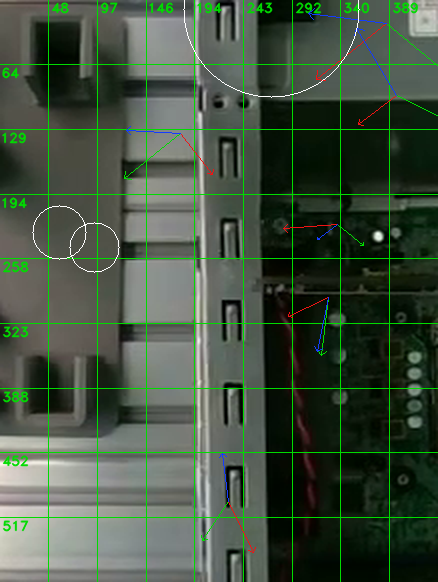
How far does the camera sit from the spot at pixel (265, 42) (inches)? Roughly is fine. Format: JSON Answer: {"answer_in": 9}
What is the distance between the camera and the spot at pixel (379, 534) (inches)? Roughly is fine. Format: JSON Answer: {"answer_in": 14}
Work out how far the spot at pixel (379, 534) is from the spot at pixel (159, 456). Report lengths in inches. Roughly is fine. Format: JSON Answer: {"answer_in": 4}
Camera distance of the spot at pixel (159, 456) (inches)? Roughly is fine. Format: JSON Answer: {"answer_in": 15}
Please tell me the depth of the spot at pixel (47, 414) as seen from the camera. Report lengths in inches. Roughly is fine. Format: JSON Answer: {"answer_in": 13}
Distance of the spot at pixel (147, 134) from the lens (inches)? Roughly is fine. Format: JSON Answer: {"answer_in": 15}
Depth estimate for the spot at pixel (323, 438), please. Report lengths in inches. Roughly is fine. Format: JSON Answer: {"answer_in": 14}
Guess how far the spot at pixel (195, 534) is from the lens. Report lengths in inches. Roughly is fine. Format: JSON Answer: {"answer_in": 15}
